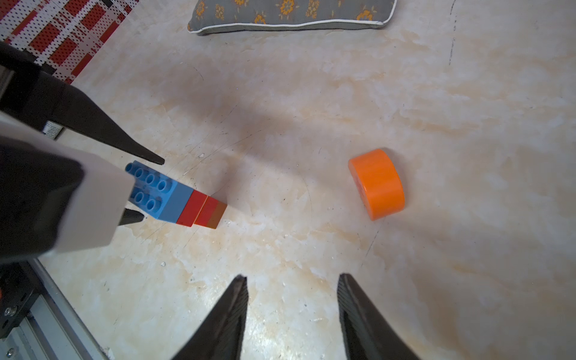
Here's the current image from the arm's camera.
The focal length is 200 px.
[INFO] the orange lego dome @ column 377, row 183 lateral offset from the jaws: Right by 79 mm
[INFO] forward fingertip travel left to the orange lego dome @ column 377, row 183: 102 mm
